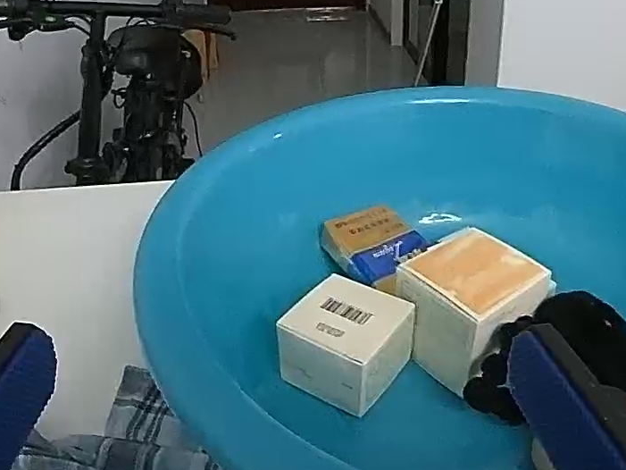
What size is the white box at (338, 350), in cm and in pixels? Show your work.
Actual size ≈ 6.3 cm
Opposite edges: (315, 396), (370, 287)
Size in the image = √((370 − 315)² + (396 − 287)²) = 122 px
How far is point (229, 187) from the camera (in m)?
0.30
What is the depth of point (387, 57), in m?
3.18
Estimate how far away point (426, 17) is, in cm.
264.2
